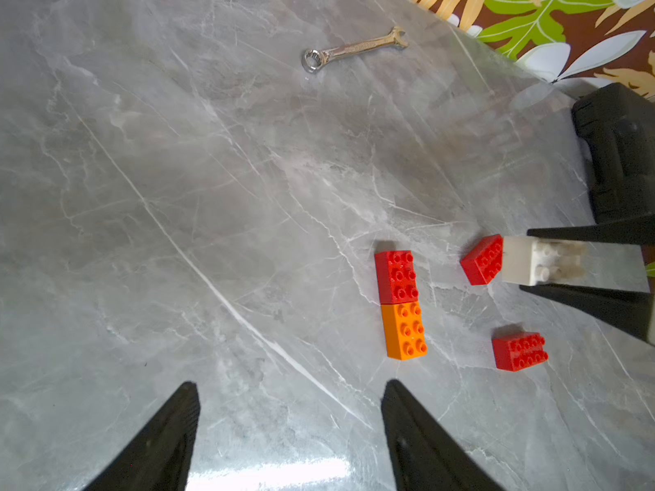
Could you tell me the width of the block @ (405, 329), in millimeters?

38 mm

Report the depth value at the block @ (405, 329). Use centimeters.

25.7 cm

